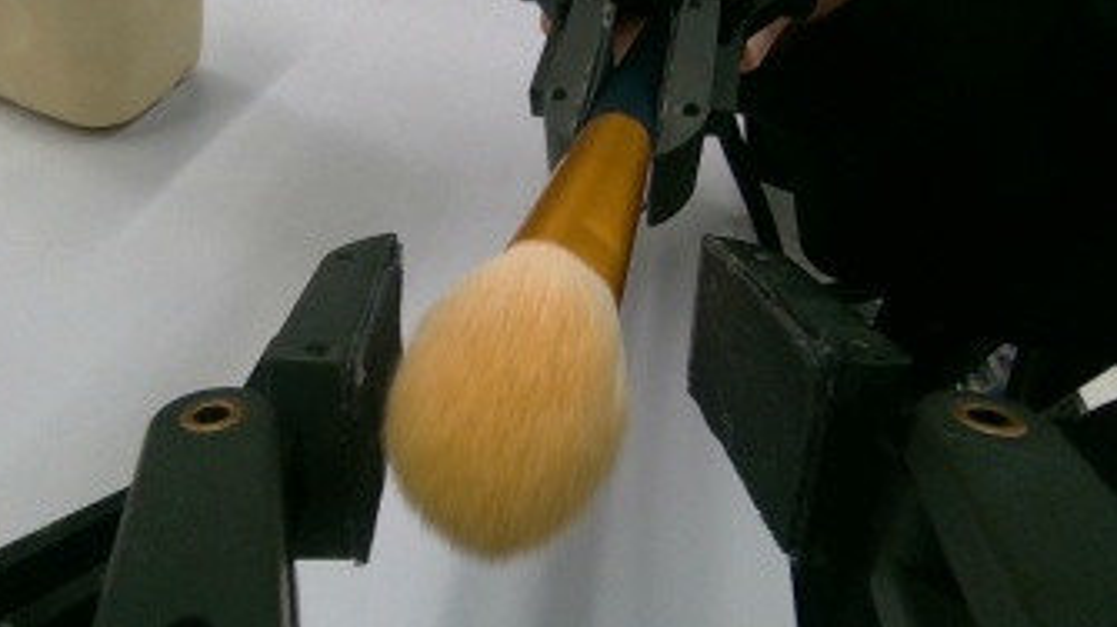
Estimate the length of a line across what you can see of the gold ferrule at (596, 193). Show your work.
Physical span ≈ 1.4 cm
Opposite edges: (553, 170), (638, 215)
Apparent span = √((638 - 553)² + (215 - 170)²) = 96 px
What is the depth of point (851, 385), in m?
0.073
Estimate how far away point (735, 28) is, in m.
0.144
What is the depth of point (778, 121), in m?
0.284
